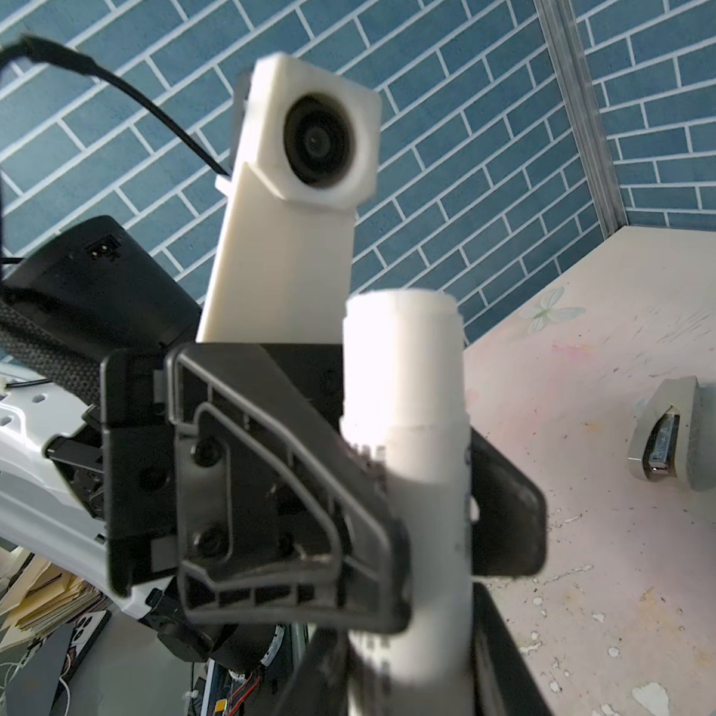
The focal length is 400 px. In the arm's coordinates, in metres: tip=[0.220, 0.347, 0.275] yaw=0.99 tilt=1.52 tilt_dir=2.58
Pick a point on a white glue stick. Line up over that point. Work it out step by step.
White glue stick: pixel (425, 421)
Spot straight below the gripper: (401, 605)
Gap right in the picture ≈ 0.029 m
Gap up in the picture ≈ -0.005 m (measured parallel to the ground, though from here the point appears above the landing spot)
Picture right, in the arm's axes = (cos(yaw), sin(yaw)) = (cos(0.99), sin(0.99)) = (0.549, 0.836)
Picture up, in the arm's axes = (-sin(yaw), cos(yaw)) = (-0.836, 0.549)
Move = gap right · picture right + gap up · picture up = 0.029 · (0.549, 0.836) + (-0.005) · (-0.836, 0.549) = (0.020, 0.021) m
Target = tip + move = (0.220, 0.347) + (0.020, 0.021) = (0.240, 0.368) m
Distance to move = √(0.020² + 0.021²) = 0.029 m
Already lined up (within 0.02 m)? 0.029 ≥ 0.02, so no
